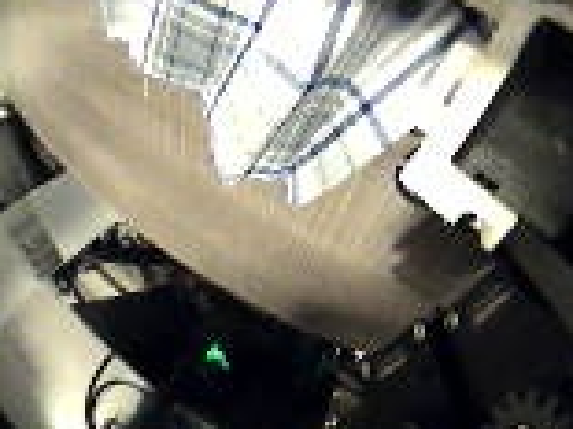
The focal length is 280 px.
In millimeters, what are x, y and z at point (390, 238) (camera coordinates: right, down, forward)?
(34, 9, 89)

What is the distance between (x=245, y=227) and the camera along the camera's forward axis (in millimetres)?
123

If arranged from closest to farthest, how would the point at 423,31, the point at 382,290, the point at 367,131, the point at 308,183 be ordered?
the point at 423,31 → the point at 367,131 → the point at 308,183 → the point at 382,290

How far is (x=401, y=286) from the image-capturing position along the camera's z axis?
0.336 ft

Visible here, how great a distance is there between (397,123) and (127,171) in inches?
5.83

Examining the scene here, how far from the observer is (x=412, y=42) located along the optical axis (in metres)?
0.05

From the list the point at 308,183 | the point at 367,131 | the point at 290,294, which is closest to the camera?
the point at 367,131

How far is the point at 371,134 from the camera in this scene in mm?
67

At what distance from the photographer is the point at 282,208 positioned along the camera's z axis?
0.10 m

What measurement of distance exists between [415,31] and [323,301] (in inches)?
4.66

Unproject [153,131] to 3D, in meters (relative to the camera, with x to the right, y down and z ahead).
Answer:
(-0.060, -0.034, 0.116)

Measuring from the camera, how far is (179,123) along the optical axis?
10.4cm

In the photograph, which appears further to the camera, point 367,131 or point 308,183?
point 308,183

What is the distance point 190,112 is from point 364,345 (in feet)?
0.46

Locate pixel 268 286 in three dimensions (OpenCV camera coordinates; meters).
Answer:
(-0.010, 0.037, 0.147)

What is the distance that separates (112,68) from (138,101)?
0.02 metres

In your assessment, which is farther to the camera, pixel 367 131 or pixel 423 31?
pixel 367 131

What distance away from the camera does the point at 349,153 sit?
7.4 cm

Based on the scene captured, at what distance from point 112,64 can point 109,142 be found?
0.169 feet

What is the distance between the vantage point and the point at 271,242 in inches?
4.76

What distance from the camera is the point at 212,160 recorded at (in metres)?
0.11

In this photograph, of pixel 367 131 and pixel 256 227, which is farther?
pixel 256 227

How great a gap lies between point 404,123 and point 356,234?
4.5cm
